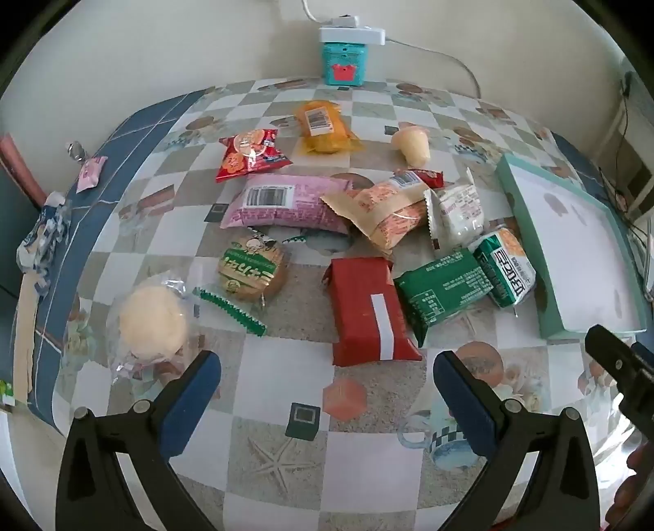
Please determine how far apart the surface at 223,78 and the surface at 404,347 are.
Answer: 61.3 cm
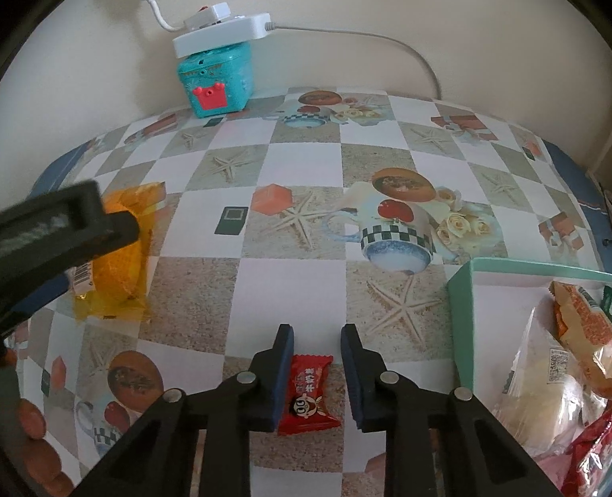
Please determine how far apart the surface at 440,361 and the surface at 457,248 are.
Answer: 8.0 cm
